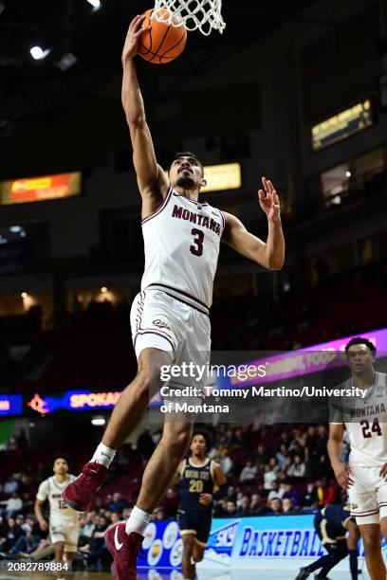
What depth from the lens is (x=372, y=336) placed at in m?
19.0

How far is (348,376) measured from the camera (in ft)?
25.1

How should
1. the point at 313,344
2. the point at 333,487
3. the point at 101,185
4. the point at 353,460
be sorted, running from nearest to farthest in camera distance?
the point at 353,460
the point at 333,487
the point at 313,344
the point at 101,185

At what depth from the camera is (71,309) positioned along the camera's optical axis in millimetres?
36406

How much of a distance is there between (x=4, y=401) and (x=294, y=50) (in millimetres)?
17032

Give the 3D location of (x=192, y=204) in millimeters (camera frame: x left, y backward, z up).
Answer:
(10, -5785, 586)

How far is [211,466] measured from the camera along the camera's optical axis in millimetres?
11914

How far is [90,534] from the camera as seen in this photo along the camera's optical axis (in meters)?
17.0

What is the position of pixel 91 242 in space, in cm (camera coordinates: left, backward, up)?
(433, -3597, 203)

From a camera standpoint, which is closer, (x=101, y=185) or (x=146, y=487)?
(x=146, y=487)

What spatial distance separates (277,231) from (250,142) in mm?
28791

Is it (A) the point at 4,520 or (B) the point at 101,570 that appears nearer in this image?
(B) the point at 101,570

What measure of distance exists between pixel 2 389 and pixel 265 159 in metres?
13.5

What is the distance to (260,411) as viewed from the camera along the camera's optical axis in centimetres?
1288

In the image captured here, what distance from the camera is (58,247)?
3656cm

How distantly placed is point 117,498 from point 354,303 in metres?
10.1

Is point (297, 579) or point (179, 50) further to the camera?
point (297, 579)

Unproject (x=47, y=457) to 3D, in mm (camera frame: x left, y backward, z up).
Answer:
(4776, -27781, -5492)

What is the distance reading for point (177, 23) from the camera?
5.91 metres

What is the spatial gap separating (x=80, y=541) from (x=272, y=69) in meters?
22.4

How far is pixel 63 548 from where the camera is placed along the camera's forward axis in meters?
13.1

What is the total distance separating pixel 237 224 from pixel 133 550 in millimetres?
2469

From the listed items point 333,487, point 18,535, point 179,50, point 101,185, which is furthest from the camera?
point 101,185
